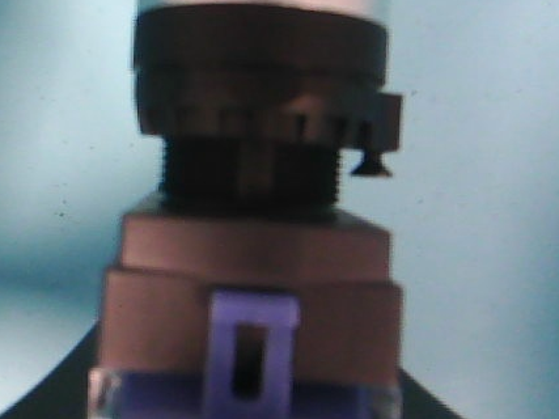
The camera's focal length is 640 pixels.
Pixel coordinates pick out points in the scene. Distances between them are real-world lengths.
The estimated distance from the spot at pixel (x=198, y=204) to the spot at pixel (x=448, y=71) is 13.2 cm.
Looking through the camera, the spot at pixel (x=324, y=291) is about 6.5 cm away.
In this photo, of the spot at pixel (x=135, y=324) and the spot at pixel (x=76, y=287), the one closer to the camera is the spot at pixel (x=135, y=324).
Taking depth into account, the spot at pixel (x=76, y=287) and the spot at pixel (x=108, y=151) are 3.5 cm apart.
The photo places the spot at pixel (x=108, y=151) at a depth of 16.3 cm.
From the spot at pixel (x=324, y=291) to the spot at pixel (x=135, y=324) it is 1.9 cm.
